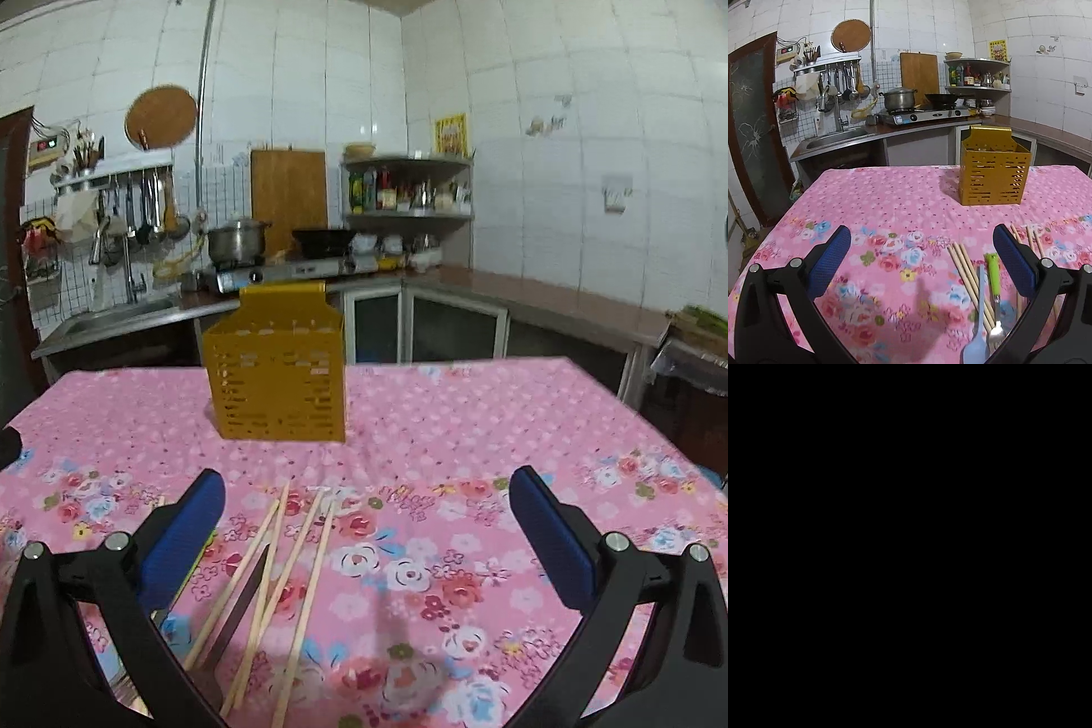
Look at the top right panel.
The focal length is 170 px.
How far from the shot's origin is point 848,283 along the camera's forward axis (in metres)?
0.221

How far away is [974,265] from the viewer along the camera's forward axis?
23.6 cm

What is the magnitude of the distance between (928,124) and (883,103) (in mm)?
576

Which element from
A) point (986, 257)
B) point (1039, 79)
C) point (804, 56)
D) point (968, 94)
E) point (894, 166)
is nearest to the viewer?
point (986, 257)

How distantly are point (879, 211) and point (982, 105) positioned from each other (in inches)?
73.71

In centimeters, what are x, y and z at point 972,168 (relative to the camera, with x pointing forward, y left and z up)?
(33.2, -12.7, 2.8)

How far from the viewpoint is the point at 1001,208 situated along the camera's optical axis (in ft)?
1.135

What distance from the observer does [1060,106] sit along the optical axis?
1.030 m

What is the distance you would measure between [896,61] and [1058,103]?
1.612m

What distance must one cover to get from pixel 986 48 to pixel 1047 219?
2168mm

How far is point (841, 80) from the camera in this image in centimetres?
120.7

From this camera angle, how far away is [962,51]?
5.227 feet

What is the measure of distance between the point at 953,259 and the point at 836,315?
0.664ft

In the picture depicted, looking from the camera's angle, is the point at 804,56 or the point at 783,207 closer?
the point at 804,56

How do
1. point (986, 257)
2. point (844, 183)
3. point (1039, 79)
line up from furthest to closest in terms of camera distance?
point (1039, 79)
point (844, 183)
point (986, 257)

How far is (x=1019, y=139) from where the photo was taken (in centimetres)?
109.1

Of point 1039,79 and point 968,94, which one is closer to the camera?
point 1039,79

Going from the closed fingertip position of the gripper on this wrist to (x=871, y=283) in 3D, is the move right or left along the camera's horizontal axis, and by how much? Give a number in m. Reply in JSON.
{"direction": "left", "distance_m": 0.067}

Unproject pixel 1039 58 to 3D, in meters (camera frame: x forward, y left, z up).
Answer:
(0.984, -1.245, 1.211)

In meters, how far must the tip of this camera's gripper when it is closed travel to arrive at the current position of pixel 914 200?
0.274

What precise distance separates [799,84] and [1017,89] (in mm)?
2050

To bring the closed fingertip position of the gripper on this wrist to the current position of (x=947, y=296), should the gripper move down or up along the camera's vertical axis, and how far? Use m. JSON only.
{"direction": "down", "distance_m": 0.126}

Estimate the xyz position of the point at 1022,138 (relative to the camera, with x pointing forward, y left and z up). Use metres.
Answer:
(1.060, -0.831, 0.319)

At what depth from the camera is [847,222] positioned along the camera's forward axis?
345 mm

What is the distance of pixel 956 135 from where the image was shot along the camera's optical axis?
4.307 feet

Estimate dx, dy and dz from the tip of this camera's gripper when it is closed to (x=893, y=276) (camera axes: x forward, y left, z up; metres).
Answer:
(0.103, 0.035, -0.111)

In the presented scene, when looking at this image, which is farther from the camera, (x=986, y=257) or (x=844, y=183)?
(x=844, y=183)
